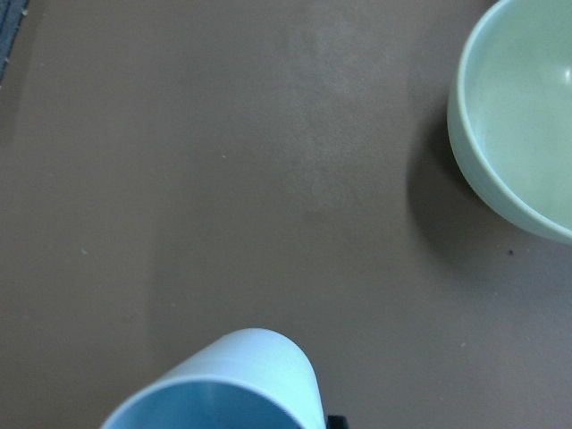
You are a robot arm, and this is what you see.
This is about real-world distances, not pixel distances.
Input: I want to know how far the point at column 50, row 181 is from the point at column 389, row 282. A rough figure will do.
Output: 20cm
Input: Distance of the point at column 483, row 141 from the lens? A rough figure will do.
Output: The point at column 483, row 141 sits about 24cm away.
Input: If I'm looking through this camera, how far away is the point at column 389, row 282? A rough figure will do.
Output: 23cm, roughly.
